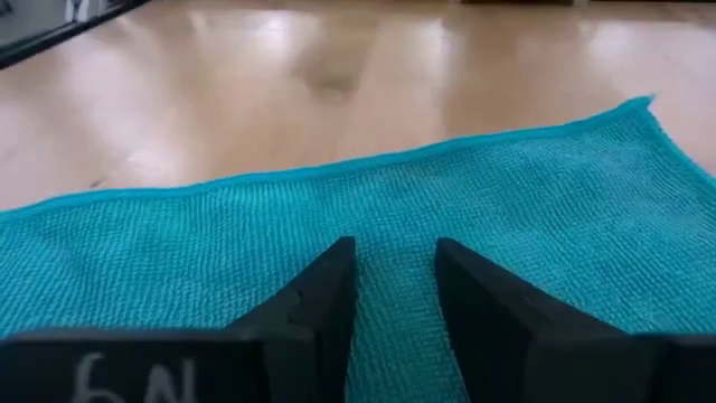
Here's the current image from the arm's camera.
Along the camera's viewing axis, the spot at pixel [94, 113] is 161 mm out.
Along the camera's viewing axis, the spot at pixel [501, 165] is 133 mm out.
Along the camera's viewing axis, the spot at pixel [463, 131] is 147 mm out.
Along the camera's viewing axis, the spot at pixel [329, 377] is 74 mm out.
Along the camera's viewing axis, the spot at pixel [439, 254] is 101 mm out.
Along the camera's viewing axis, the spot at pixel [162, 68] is 191 mm out.
